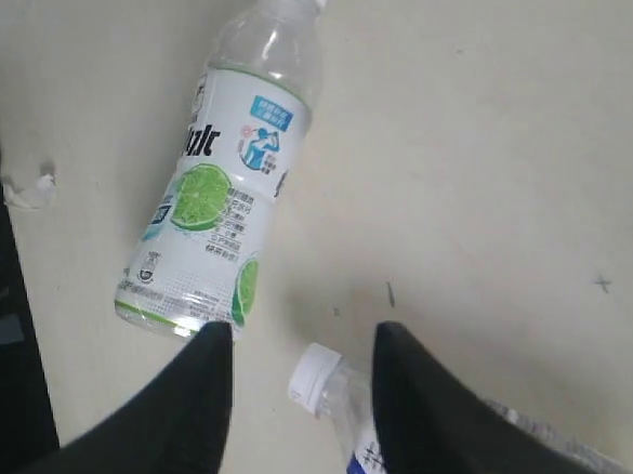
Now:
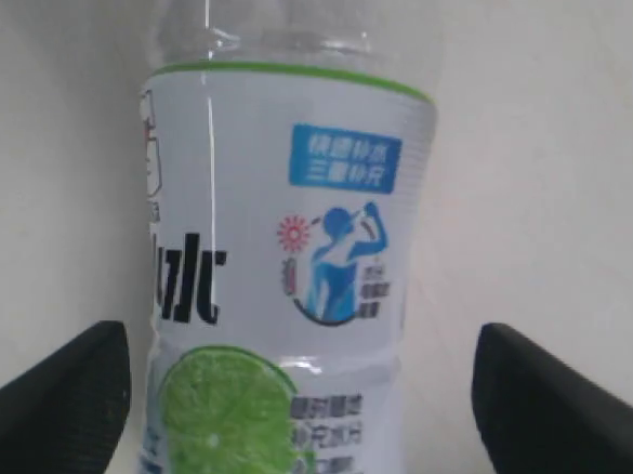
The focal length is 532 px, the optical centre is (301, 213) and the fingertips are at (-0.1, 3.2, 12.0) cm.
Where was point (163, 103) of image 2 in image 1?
[210, 79]
